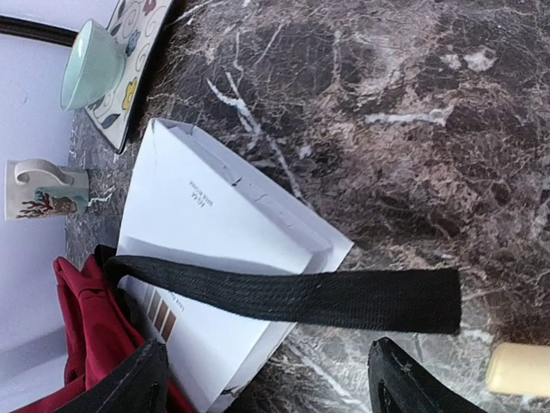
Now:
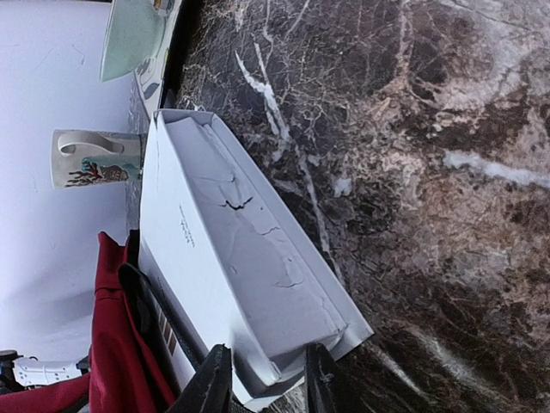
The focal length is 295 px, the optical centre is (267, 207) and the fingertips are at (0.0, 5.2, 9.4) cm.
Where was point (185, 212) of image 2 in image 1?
[198, 184]
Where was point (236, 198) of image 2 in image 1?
[230, 179]
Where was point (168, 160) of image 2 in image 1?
[171, 153]
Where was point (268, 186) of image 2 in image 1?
[246, 166]
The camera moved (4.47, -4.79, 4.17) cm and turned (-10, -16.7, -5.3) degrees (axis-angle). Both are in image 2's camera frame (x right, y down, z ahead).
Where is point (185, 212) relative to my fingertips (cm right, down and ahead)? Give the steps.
Match in image 1: (198, 184)
Lens distortion: small
Without the rotation = (198, 184) rotated by (10, 16.7, 5.3) degrees = (289, 129)
Shift in x = 289 - 185 = 104 px
Pixels from centre = 289 - 267 = 22 px
Depth = (focal length * move right - pixels from centre * move ahead) / shift = (295 * 4.47 - 22 * 4.17) / 104 = (1318.65 - 91.74) / 104 = 1226.91 / 104 = 11.8 cm
Right of the camera = (x - centre x) * depth / focal length = (185 - 267) * 11.8 / 295 = -3.3 cm
Down from the camera = (y - centre y) * depth / focal length = (212 - 207) * 11.8 / 295 = 0.2 cm
From the fingertips = (right, down, depth) - fingertips = (-3.3, 0.2, 11.8) - (0.0, 5.2, 9.4) = (-3.3, -5.0, 2.4) cm
Between the fingers? no
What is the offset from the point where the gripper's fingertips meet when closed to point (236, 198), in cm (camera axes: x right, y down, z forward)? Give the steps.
Match in image 1: (230, 179)
Lens distortion: small
Without the rotation = (230, 179) rotated by (10, 16.7, 5.3) degrees = (322, 126)
Shift in x = 322 - 236 = 86 px
Pixels from centre = 322 - 267 = 55 px
Depth = (focal length * move right - pixels from centre * move ahead) / shift = (295 * 4.47 - 55 * 4.17) / 86 = (1318.65 - 229.35) / 86 = 1089.3 / 86 = 12.7 cm
Right of the camera = (x - centre x) * depth / focal length = (236 - 267) * 12.7 / 295 = -1.3 cm
Down from the camera = (y - centre y) * depth / focal length = (198 - 207) * 12.7 / 295 = -0.4 cm
From the fingertips = (right, down, depth) - fingertips = (-1.3, -0.4, 12.7) - (0.0, 5.2, 9.4) = (-1.3, -5.6, 3.3) cm
Between the fingers? no
